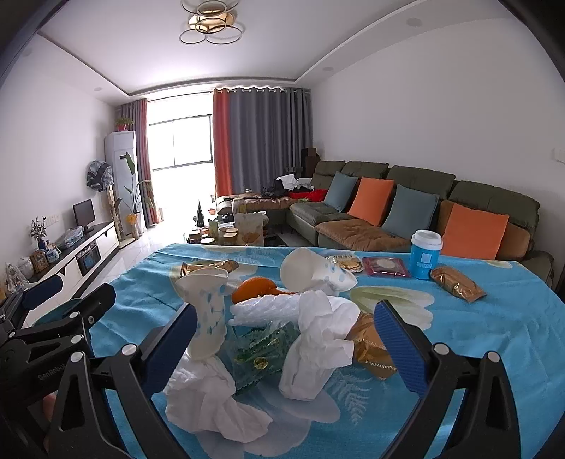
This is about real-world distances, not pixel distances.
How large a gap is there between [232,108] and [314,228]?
2684 mm

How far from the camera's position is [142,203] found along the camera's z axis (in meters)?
2.924

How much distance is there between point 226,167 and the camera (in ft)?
10.909

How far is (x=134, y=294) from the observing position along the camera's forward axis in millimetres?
288

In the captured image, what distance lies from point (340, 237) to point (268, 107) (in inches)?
114.95

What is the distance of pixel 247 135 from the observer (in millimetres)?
3244

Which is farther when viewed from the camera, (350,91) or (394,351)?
(350,91)

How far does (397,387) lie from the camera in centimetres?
15.0

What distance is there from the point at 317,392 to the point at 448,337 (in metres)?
0.174

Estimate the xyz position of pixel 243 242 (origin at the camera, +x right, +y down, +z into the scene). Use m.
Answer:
(-0.218, -0.012, 1.138)

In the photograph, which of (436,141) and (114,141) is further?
(114,141)

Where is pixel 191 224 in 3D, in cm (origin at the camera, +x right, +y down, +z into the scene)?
(-147.0, -31.8, 319.3)

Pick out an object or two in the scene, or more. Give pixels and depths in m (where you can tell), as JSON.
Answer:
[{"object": "blue tablecloth", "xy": [494, 335]}, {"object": "gold wrapper", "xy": [371, 350], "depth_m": 0.168}, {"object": "green clear wrapper", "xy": [261, 346]}, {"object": "blue lidded cup", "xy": [426, 254], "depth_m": 0.301}, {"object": "crushed paper cup", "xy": [207, 311], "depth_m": 0.179}, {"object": "gold packet", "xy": [457, 284], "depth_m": 0.261}]

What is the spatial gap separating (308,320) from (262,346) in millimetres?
49

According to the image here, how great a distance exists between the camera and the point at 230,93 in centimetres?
288.4

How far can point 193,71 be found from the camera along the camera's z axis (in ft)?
6.888

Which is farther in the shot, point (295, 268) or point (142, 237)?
point (142, 237)

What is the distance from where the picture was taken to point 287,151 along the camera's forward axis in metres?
3.512
